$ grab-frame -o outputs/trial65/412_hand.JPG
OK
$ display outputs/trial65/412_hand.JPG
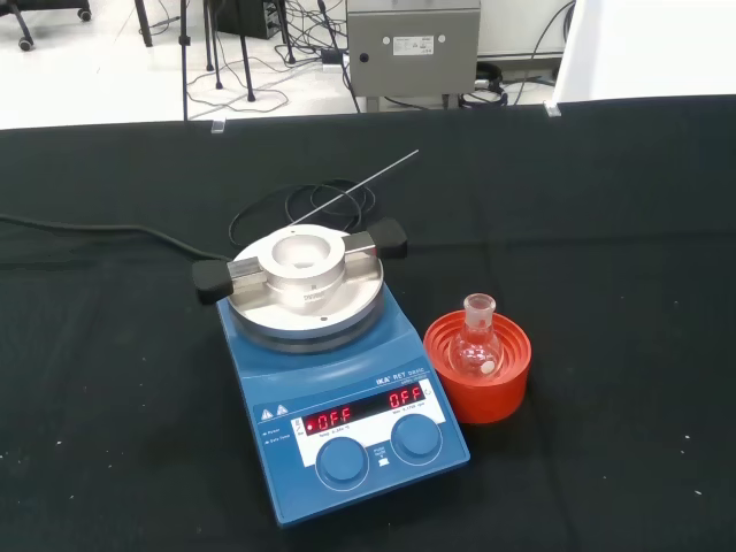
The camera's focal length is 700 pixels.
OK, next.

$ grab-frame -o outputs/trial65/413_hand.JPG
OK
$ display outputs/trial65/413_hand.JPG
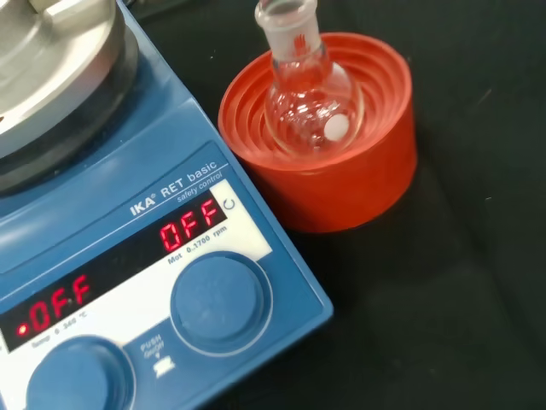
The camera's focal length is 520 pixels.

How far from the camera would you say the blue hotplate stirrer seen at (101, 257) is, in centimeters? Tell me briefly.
Close to 22.0 cm.
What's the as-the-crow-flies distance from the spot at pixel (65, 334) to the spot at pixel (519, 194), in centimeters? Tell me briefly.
20.9 cm or so.
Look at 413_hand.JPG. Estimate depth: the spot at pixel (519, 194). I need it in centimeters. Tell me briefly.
24.7 cm, roughly.
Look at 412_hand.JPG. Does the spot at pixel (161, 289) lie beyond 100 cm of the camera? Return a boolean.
false
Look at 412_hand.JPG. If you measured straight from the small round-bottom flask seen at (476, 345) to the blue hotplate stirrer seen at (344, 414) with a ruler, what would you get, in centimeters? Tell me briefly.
Looks like 13.1 cm.
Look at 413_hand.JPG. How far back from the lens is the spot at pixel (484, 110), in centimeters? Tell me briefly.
Estimated at 28.2 cm.
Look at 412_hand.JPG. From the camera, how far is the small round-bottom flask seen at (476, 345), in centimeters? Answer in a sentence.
The camera is 60.7 cm from the small round-bottom flask seen at (476, 345).
